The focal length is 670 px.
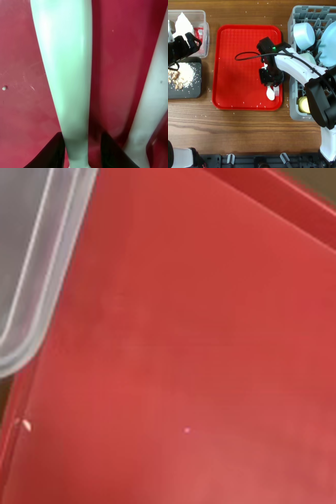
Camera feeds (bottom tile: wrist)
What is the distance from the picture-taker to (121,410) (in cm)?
32.1

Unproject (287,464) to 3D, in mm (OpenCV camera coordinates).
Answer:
(67, 73, 387)

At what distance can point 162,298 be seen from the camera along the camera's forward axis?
0.341 m

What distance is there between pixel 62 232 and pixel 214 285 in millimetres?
183

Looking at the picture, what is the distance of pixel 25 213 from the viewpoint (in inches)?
7.97

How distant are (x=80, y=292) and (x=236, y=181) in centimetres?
11.5

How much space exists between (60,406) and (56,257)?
0.421 feet

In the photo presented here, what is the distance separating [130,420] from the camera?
12.71 inches

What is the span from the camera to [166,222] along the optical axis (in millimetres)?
347

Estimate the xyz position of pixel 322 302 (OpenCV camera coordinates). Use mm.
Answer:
(89, -19, 414)

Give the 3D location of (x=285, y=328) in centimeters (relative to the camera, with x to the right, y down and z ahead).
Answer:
(6.5, -0.3, 39.3)

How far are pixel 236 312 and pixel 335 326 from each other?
79 mm

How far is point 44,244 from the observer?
0.612 ft

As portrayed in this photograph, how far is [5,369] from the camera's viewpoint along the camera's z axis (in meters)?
0.174

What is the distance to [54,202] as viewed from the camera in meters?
0.192

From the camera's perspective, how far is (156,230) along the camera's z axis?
0.342 metres

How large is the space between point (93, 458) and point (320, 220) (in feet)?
0.643
